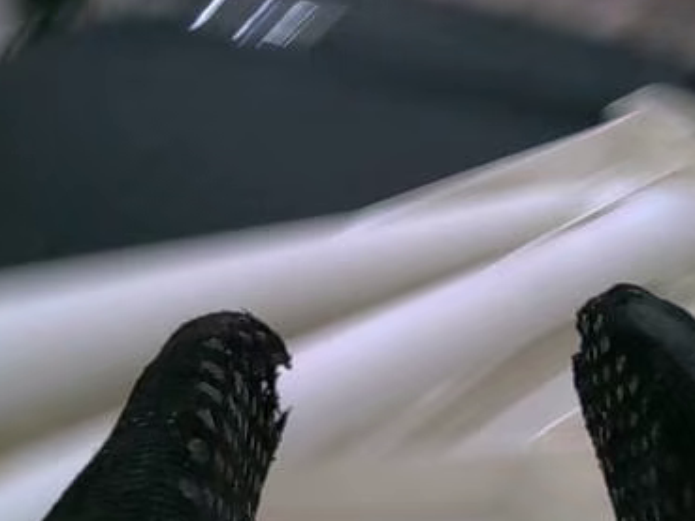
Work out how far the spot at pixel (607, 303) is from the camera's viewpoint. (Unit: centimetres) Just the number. 9.3
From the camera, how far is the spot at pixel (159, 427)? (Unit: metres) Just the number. 0.070
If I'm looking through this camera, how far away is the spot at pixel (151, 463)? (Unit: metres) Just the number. 0.066
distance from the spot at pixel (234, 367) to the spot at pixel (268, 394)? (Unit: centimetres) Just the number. 0.9
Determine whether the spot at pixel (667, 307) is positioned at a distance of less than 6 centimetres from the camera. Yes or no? no
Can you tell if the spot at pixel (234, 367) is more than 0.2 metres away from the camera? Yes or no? no
